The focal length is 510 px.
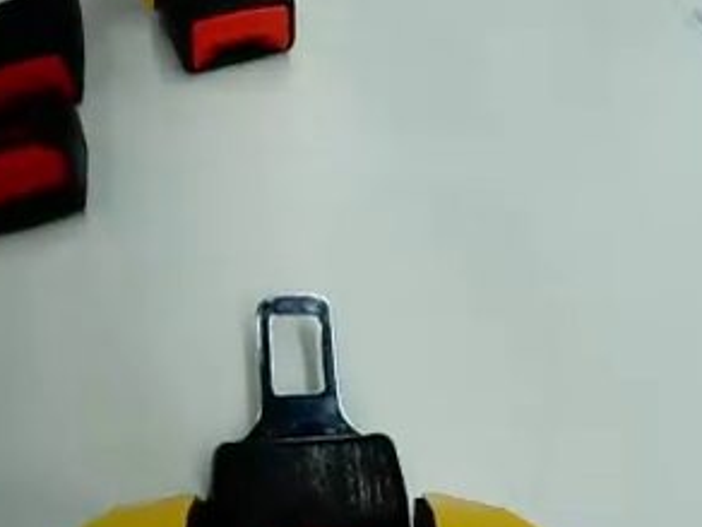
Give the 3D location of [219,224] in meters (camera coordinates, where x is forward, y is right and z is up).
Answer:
(0.174, -0.045, 0.014)

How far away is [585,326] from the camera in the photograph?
181mm

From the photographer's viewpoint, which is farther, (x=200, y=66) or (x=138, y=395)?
(x=200, y=66)

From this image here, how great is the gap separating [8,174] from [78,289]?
4.7cm

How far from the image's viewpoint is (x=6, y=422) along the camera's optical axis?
128 millimetres

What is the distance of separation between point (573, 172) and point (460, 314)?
10.0cm

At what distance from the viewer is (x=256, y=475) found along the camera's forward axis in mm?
117

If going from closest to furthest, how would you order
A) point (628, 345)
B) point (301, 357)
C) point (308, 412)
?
point (308, 412), point (301, 357), point (628, 345)

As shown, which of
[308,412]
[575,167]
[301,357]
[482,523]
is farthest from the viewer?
[575,167]

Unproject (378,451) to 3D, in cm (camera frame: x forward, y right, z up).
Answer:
(12.5, 0.8, -4.8)

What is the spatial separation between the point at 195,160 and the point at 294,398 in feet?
0.330

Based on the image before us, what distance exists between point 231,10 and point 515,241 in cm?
14.5

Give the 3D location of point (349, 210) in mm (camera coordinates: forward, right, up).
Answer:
(186, 0, 19)

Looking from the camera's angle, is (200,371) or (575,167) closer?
(200,371)

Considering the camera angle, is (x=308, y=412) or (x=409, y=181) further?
(x=409, y=181)

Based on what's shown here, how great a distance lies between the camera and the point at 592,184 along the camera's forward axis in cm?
21.8

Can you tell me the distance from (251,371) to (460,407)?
0.068 metres

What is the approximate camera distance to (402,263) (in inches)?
7.04

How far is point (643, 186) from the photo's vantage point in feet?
0.745

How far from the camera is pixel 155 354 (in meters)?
0.148

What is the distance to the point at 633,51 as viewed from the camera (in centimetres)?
29.7

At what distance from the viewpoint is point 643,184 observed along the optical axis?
228 mm

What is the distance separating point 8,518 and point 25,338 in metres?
0.060
